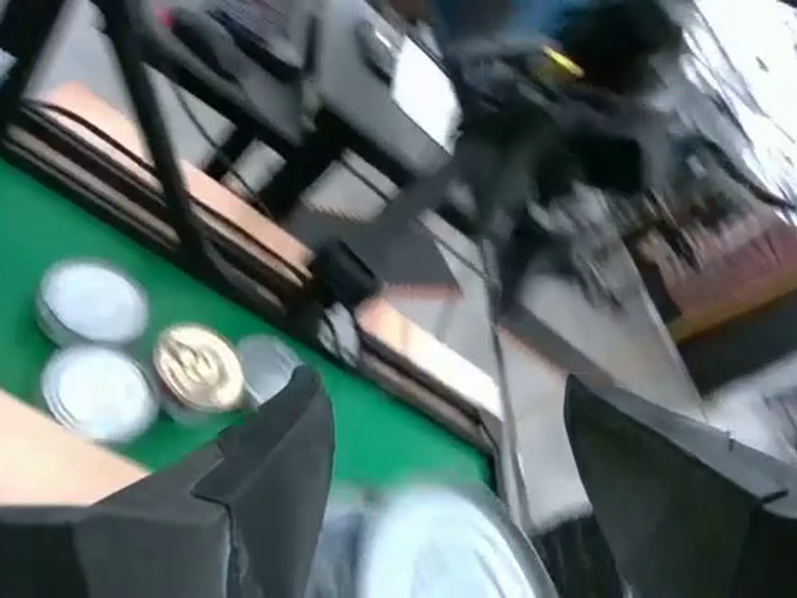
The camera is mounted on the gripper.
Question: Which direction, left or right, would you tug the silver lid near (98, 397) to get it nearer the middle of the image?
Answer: right

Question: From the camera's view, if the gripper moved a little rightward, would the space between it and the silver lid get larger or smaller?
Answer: larger

